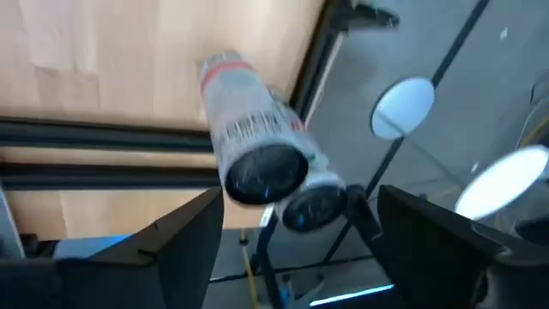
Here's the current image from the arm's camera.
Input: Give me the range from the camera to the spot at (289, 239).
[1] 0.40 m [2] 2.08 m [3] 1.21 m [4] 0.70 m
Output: 2
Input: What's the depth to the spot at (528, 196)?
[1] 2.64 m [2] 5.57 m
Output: 1
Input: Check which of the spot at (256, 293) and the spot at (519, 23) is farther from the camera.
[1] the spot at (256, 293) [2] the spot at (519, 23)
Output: 1
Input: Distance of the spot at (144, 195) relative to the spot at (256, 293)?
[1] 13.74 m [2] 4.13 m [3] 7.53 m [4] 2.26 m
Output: 4
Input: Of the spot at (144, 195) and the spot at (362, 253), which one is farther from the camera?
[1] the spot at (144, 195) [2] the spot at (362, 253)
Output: 2
